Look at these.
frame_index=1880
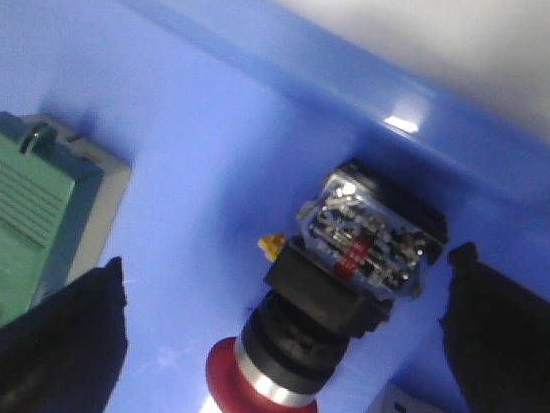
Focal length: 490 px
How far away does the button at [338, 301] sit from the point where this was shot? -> About 5.1 inches
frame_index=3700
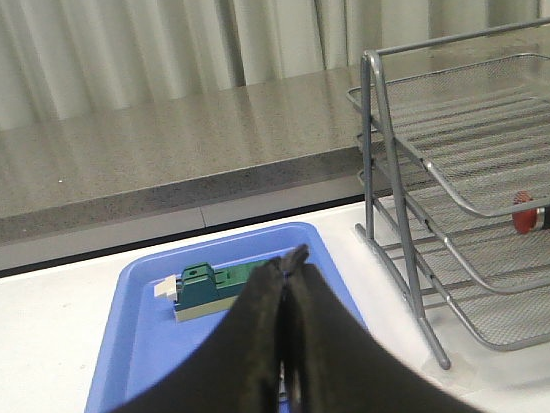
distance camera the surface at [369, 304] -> About 21.5 inches
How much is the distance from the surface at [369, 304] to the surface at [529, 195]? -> About 8.8 inches
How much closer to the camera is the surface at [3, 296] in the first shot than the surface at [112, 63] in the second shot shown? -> 40.7 inches
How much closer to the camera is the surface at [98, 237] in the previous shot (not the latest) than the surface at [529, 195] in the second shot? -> 7.7 inches
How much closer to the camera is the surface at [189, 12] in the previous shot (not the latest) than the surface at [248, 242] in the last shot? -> 21.2 inches
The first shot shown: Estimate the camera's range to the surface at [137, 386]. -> About 7.9 inches
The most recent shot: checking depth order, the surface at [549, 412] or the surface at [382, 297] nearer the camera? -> The surface at [549, 412]
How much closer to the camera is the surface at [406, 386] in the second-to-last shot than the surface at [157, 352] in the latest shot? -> 14.8 inches
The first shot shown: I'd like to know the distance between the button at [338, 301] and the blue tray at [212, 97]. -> About 3.1 inches
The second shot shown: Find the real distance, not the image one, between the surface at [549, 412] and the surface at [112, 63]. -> About 44.9 inches
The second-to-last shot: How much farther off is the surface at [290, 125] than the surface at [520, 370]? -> About 2.8 inches
